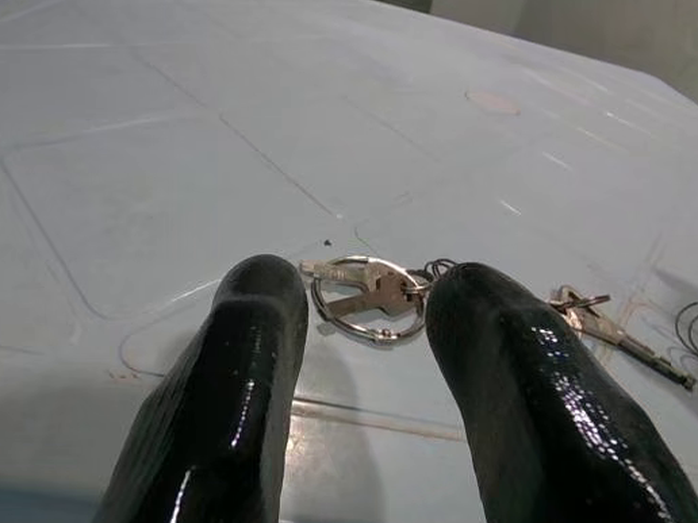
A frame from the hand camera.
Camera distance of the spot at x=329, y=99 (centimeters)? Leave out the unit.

36.4

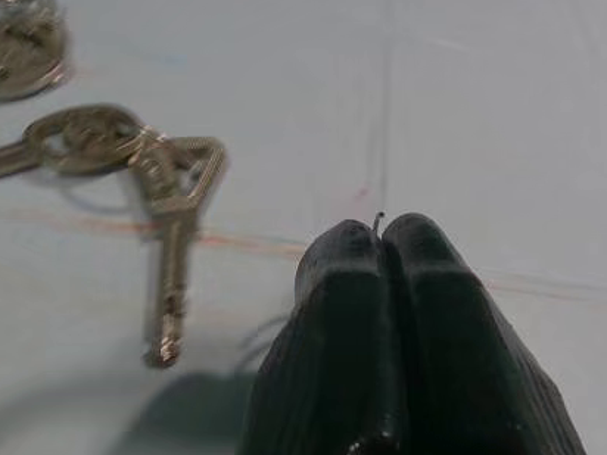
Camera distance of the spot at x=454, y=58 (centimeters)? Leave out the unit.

21.1

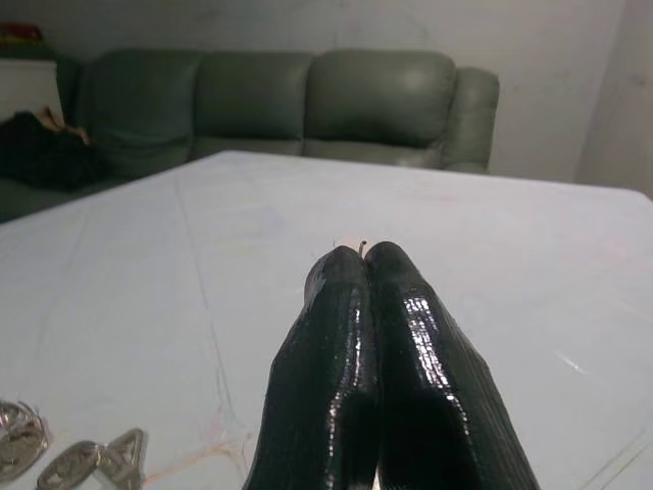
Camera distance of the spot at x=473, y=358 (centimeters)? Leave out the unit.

6.6

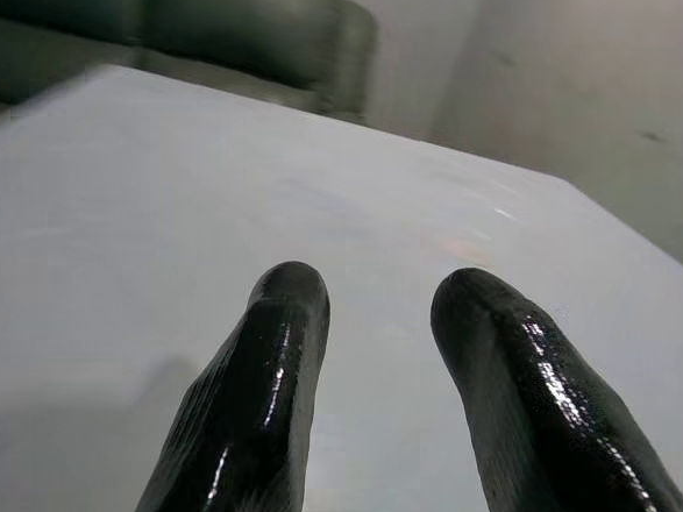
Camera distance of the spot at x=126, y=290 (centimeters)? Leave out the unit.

25.4

